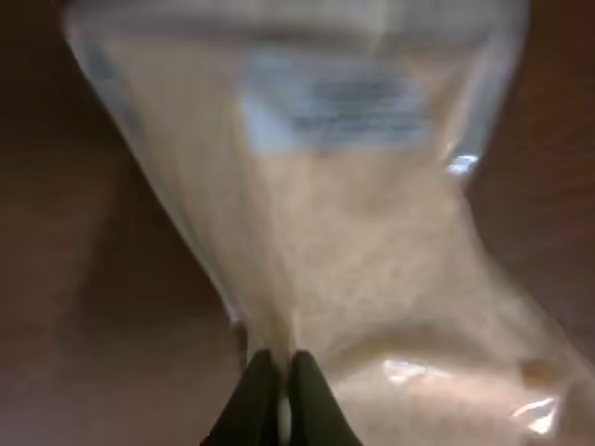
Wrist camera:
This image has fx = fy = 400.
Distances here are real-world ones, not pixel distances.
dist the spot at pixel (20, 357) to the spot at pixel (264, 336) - 94 millimetres
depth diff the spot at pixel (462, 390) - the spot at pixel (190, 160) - 35 millimetres
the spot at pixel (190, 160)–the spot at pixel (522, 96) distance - 132 millimetres
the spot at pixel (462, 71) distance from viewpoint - 154 millimetres
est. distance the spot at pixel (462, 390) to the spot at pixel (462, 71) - 136 millimetres
